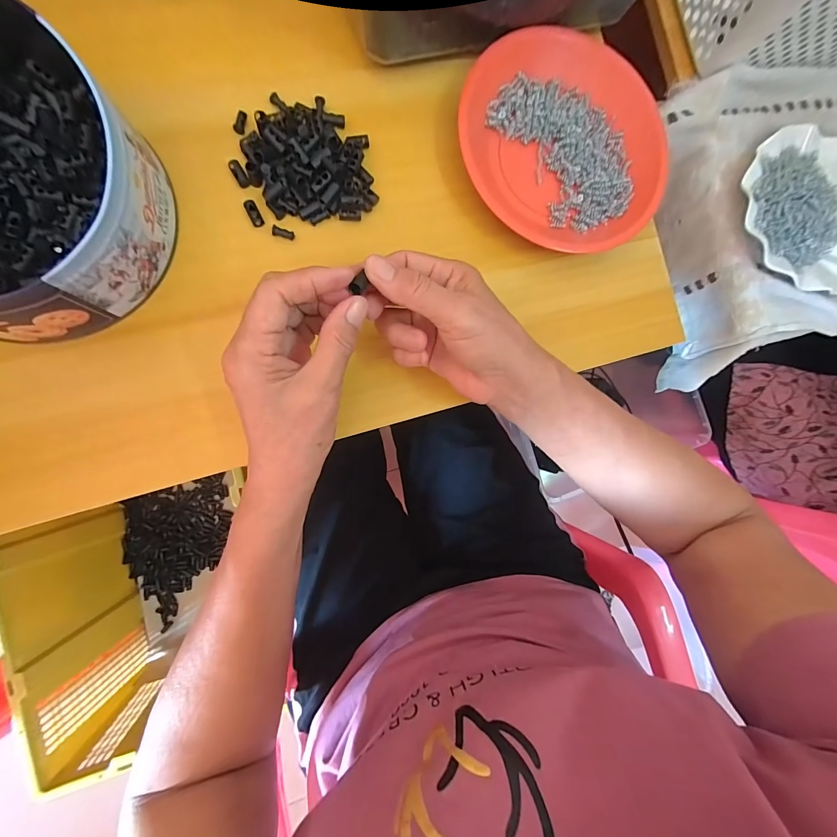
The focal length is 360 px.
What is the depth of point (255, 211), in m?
0.28
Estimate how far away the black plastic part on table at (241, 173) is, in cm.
28.5
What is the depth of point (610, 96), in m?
0.32
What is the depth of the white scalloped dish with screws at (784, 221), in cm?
41.2
